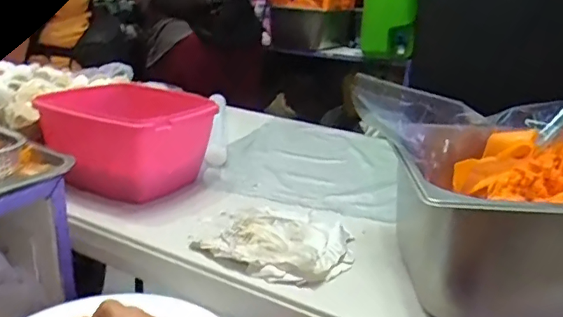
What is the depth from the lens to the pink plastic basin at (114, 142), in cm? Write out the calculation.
Opposite edges: (32, 105), (210, 136)
Physical size across the line of sight ≈ 27.0 cm
Apparent size = √((210 - 32)² + (136 - 105)²) = 181 px
Focal length ≈ 510 px
Depth = focal length · physical size / apparent size = 510 · 27.0 / 181 = 76.1 cm
